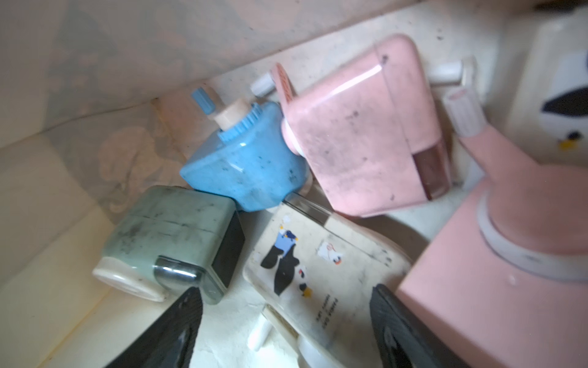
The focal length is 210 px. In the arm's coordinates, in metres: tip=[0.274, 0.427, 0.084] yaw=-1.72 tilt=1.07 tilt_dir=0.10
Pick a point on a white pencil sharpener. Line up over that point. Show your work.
White pencil sharpener: pixel (318, 270)
Where the gripper would land: (306, 301)
Gap right in the image ≈ 0.008 m
Gap up in the image ≈ 0.014 m
Image right, in the arm's axes = (cos(yaw), sin(yaw)) = (cos(-1.72), sin(-1.72)) = (-0.149, -0.989)
Image up, in the arm's axes = (-sin(yaw), cos(yaw)) = (0.989, -0.149)
Move = gap right * image right + gap up * image up = 0.008 * (-0.149, -0.989) + 0.014 * (0.989, -0.149) = (0.013, -0.010) m
New position = tip + move = (0.274, 0.427) + (0.013, -0.010) = (0.287, 0.417) m
Length of the move = sqrt(0.013^2 + (-0.010)^2) = 0.016 m
Lined up before moving (within 0.02 m)? 0.016 < 0.02, so yes
